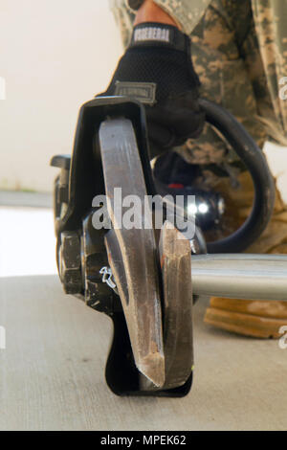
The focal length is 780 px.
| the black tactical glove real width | 134 millimetres. |
